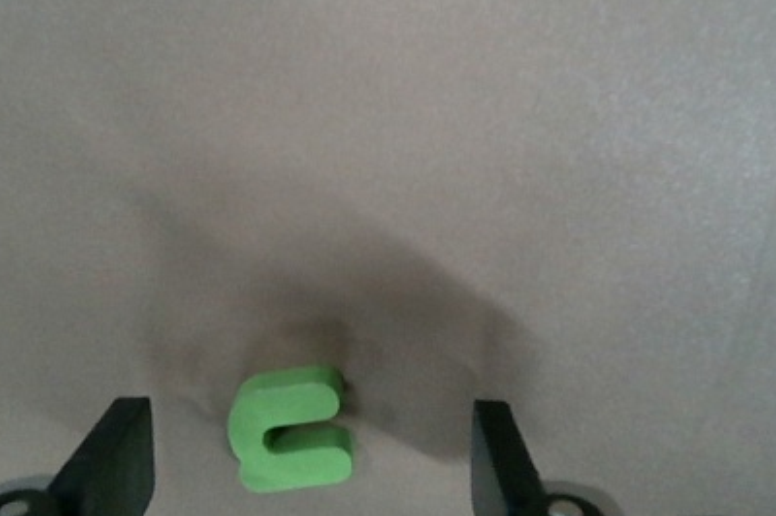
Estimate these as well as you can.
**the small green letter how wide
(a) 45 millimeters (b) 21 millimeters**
b

